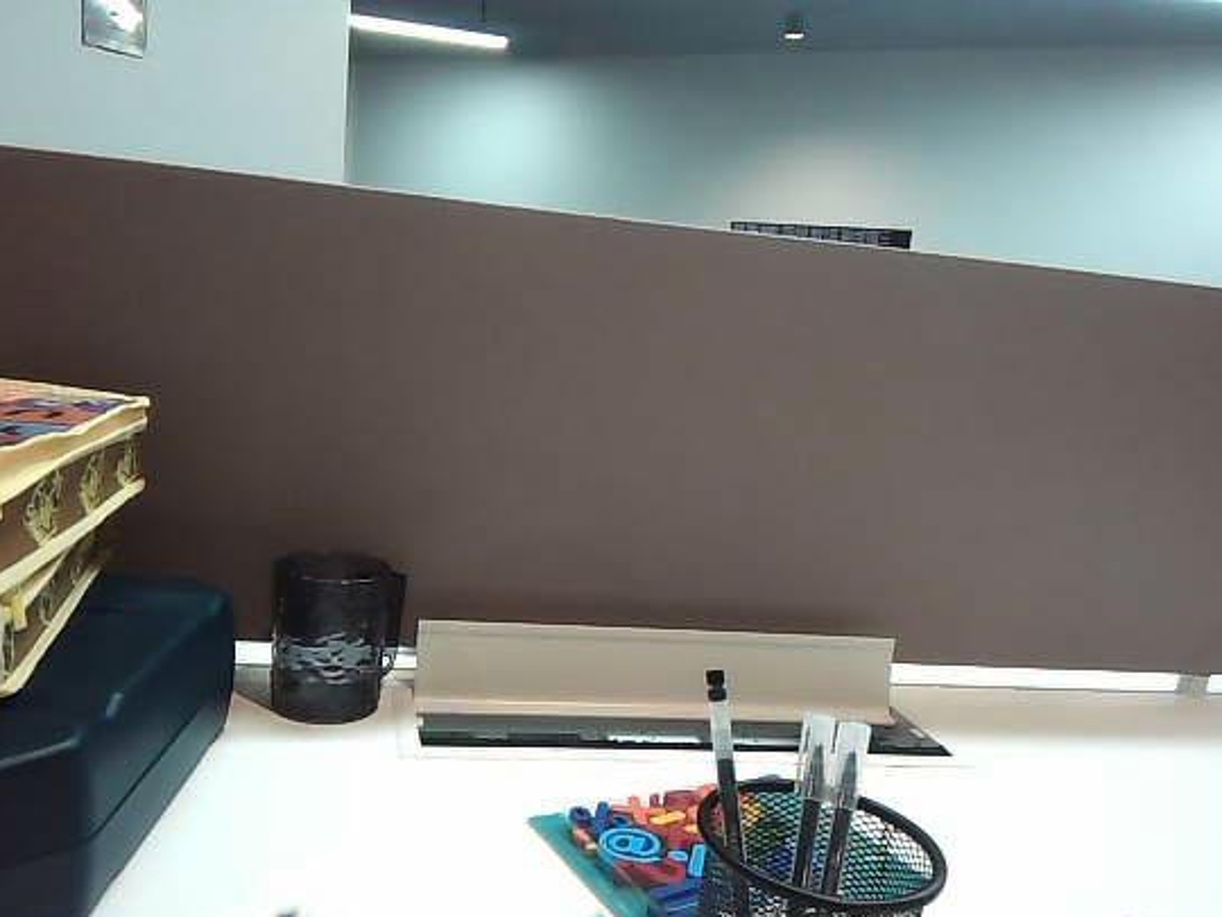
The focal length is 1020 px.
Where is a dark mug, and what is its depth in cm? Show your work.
Location: (338, 601)
Opposite edges: (336, 721), (340, 554)
Size in pixels = √((340 - 336)² + (721 - 554)²) = 167 px
Real size ≈ 11.3 cm
Depth = focal length × real size / size in pixels = 1020 × 11.3 / 167 = 69.0 cm
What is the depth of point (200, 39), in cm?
205.5
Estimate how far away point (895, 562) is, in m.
0.816
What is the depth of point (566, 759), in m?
0.658
